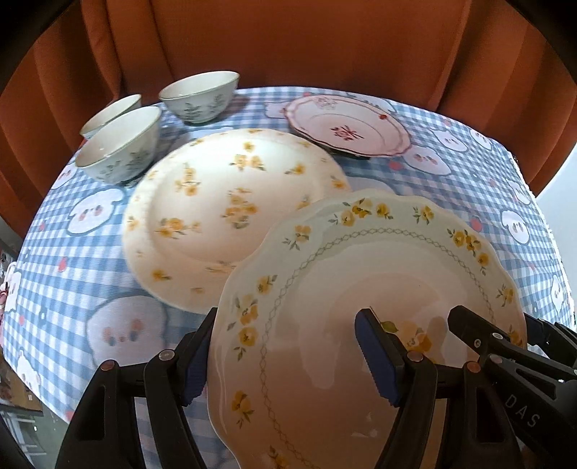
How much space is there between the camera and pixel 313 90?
0.362 meters

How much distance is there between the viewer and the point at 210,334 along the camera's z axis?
0.289ft

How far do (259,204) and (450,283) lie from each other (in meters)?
0.174

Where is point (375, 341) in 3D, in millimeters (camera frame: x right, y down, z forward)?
(36, 38, 84)

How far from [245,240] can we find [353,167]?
0.159 metres

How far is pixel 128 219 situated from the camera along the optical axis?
0.514ft

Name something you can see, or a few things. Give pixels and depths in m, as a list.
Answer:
- scalloped plate (360, 288): 0.128 m
- round flowered plate (231, 213): 0.197 m

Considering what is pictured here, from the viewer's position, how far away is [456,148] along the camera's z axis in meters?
0.325

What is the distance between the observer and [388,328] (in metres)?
0.119

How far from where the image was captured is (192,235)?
0.180 metres

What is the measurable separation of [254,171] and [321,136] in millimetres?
114

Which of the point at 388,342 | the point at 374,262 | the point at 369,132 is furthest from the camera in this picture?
the point at 369,132

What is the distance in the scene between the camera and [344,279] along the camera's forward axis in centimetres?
12.9

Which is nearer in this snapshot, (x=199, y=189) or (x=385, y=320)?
(x=385, y=320)

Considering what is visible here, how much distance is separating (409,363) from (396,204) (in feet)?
0.335

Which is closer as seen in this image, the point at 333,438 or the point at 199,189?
the point at 333,438

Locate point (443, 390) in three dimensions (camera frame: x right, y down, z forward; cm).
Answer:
(5.6, 5.1, 5.6)

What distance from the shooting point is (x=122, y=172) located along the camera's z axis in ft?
0.583
